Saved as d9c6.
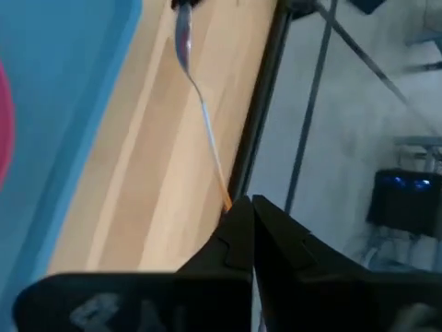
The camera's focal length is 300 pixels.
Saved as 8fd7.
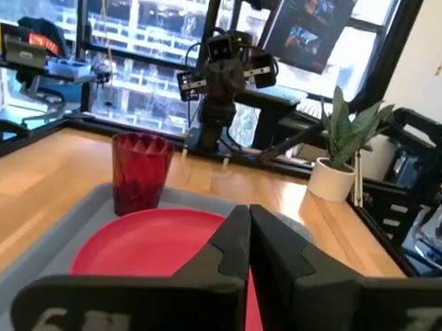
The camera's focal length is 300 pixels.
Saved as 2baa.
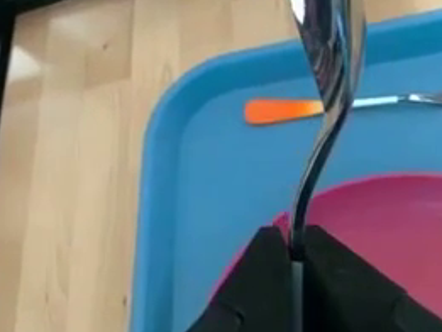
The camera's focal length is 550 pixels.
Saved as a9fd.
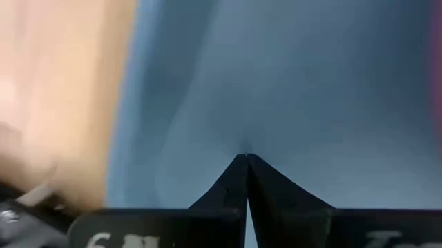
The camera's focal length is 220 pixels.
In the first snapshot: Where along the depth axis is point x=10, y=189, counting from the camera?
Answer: 25 centimeters.
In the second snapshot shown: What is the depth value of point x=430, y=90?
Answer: 282 centimeters.
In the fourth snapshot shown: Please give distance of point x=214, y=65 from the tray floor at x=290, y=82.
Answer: 3 centimeters.
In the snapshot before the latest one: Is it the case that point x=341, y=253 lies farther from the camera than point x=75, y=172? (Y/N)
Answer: N.
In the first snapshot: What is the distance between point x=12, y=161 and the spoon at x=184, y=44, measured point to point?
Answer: 18 centimeters.
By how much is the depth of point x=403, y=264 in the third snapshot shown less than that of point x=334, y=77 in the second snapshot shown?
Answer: 294 centimeters.
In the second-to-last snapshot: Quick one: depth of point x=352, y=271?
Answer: 8 centimeters.
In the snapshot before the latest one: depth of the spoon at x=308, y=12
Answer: 9 centimeters.
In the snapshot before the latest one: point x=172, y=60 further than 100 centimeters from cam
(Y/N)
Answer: N.
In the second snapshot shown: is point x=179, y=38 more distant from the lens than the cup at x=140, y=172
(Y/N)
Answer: Y.
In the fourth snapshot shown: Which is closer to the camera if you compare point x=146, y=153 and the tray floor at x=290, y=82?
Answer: The tray floor at x=290, y=82.
